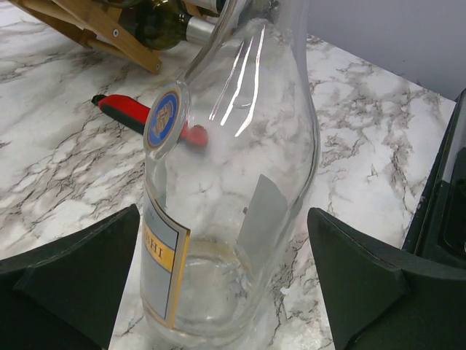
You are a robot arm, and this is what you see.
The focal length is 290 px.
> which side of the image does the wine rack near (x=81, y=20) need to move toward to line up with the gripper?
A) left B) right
B)
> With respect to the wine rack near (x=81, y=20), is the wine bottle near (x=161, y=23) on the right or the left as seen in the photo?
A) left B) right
B)
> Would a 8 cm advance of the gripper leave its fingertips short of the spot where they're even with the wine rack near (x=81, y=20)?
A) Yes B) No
A)
